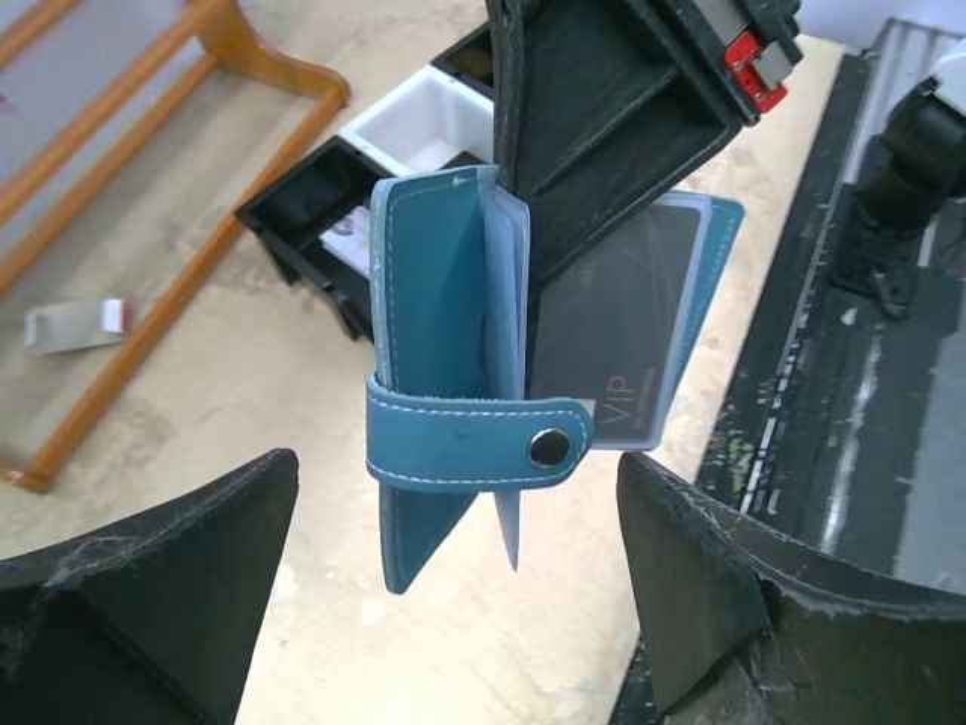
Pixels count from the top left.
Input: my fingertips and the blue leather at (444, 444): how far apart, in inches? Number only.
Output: 1.1
